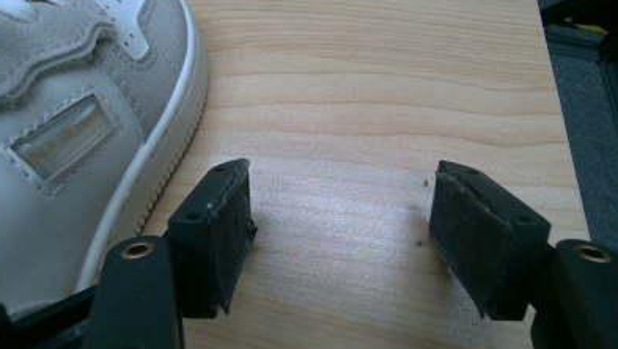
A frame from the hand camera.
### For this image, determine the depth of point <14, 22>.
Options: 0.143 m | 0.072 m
0.072 m

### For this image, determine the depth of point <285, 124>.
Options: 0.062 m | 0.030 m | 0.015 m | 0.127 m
0.127 m

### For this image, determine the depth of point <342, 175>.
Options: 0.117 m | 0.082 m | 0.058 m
0.117 m

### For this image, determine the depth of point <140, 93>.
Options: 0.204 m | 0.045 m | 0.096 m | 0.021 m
0.096 m

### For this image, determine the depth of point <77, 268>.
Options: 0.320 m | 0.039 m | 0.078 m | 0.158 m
0.078 m

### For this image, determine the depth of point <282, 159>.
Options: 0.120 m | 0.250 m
0.120 m

